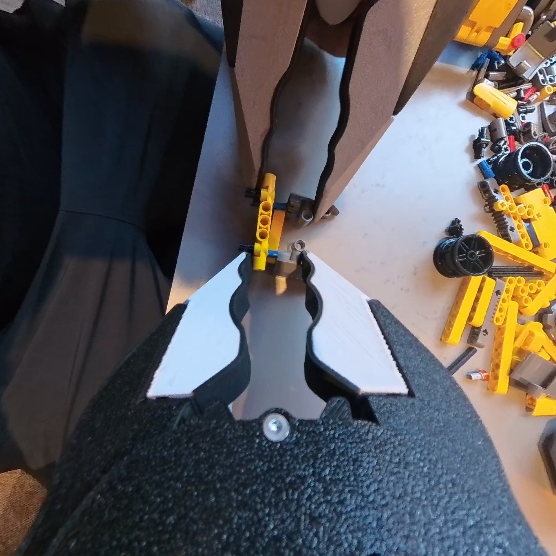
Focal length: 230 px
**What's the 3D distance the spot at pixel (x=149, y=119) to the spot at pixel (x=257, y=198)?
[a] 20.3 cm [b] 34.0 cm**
[a] 20.3 cm

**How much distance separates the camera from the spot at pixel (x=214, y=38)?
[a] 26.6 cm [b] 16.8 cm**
[a] 26.6 cm

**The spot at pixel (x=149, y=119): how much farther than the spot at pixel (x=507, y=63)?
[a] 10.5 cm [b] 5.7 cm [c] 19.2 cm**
[b] 5.7 cm

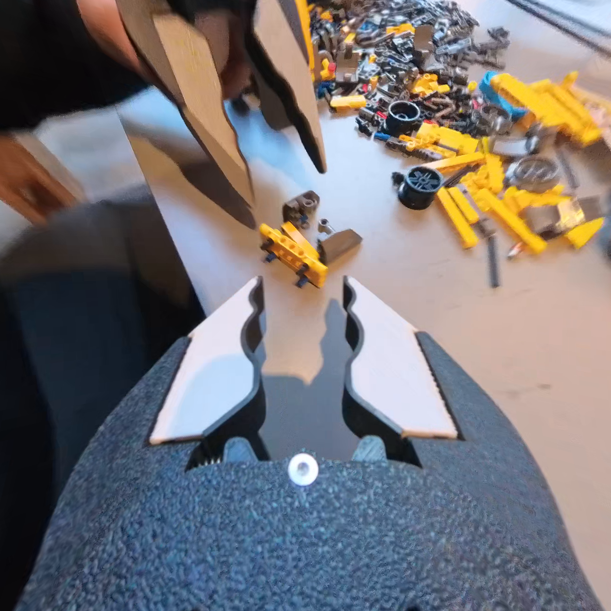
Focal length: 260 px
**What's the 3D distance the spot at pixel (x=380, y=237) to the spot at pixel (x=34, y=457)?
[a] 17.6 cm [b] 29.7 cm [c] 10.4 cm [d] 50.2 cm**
[b] 29.7 cm

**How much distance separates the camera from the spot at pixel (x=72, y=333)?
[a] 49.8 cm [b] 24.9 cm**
[b] 24.9 cm

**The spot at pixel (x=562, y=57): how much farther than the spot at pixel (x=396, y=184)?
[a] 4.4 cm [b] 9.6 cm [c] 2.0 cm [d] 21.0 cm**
[b] 9.6 cm

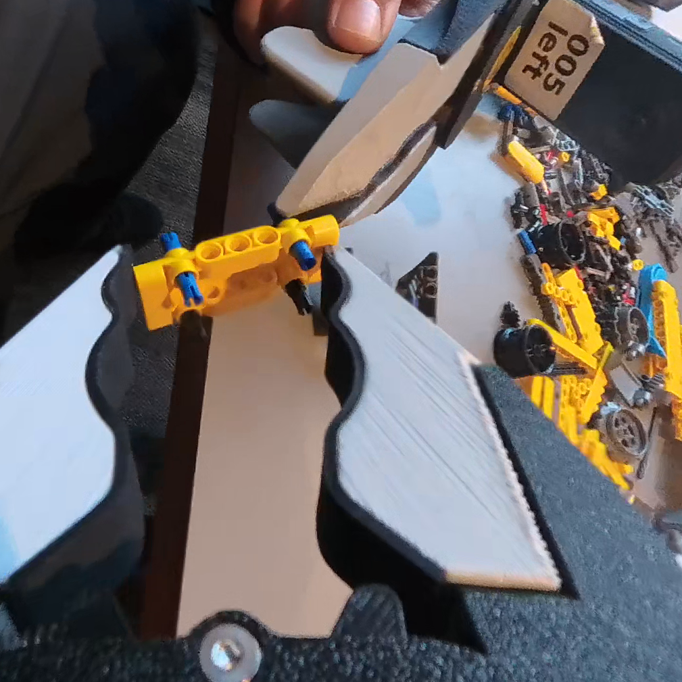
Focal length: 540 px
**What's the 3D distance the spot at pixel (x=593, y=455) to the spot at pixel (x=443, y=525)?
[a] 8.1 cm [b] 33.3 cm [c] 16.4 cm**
[b] 33.3 cm

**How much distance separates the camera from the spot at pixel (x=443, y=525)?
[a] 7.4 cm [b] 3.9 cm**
[a] 7.4 cm

